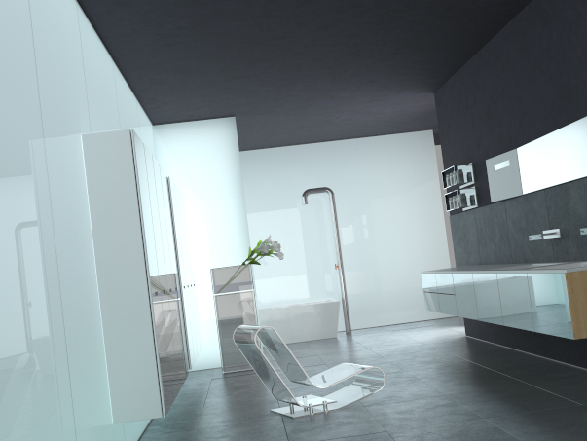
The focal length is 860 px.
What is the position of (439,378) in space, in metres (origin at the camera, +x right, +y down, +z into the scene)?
(1.56, 1.69, 9.21)

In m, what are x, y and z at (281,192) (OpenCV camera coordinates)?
(-0.23, -0.56, 17.07)

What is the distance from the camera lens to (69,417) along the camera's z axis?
5.07 m

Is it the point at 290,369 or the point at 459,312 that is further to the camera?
the point at 459,312

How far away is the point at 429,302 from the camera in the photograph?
1202 centimetres

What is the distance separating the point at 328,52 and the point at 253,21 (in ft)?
5.76

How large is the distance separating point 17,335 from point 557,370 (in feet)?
20.3

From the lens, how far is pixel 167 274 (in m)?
8.20

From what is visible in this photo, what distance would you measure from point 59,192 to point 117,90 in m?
3.92

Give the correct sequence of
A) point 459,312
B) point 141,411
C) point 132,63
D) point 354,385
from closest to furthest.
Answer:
point 141,411 < point 354,385 < point 132,63 < point 459,312

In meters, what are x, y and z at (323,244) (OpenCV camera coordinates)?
(0.60, 0.48, 17.04)

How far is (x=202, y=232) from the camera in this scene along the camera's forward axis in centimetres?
1311

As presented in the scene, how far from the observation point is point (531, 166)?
9.36m

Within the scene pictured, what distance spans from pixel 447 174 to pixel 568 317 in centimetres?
577

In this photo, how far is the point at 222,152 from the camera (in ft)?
43.3

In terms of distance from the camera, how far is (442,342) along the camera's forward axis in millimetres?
12756

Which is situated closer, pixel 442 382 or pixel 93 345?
pixel 93 345

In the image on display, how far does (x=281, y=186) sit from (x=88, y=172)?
10.5 m

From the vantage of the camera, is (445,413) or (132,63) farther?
(132,63)

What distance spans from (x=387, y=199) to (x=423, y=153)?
1183 mm

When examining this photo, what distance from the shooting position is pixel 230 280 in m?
12.3

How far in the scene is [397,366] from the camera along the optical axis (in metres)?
10.6

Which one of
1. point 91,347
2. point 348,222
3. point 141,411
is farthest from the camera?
point 348,222
